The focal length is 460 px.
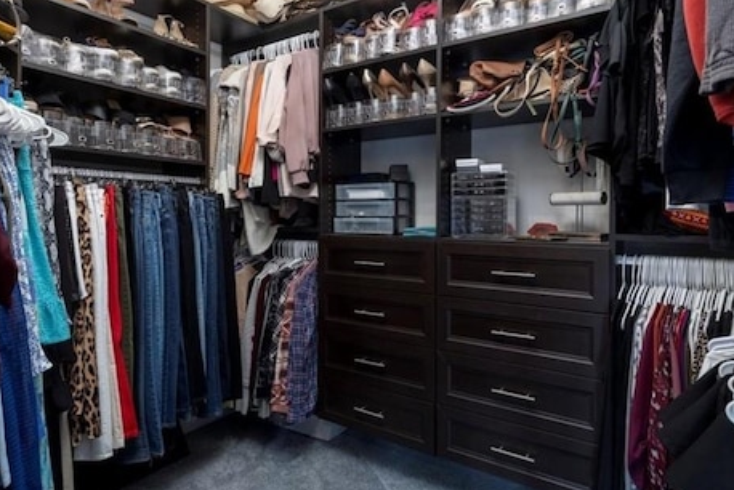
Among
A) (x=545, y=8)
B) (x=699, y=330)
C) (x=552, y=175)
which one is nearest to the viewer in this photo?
(x=699, y=330)

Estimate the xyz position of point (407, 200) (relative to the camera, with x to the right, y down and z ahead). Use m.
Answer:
(0.19, -0.21, 2.19)

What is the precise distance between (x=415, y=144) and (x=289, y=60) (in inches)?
29.1

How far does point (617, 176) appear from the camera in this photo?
146cm

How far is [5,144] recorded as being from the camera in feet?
3.88

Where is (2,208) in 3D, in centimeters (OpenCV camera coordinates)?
(-95, -9, 113)

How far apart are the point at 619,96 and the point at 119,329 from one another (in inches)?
71.2

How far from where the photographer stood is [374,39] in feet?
6.48

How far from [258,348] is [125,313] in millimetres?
693

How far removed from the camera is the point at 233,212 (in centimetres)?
233

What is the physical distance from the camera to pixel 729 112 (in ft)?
2.16

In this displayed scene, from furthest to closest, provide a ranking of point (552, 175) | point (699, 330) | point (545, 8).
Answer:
point (552, 175), point (545, 8), point (699, 330)

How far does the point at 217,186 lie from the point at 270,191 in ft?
0.97

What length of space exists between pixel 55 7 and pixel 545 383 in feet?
7.48

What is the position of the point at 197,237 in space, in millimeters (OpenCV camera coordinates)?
(-742, -34, 1960)

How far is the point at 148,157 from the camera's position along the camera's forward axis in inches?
78.3

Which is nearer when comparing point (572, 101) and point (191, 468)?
point (572, 101)

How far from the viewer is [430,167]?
2.26m

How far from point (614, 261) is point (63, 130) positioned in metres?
2.05

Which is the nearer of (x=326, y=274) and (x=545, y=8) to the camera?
(x=545, y=8)

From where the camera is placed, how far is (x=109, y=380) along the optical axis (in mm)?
1541

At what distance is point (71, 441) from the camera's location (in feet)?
4.89

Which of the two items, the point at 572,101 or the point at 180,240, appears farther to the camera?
the point at 180,240
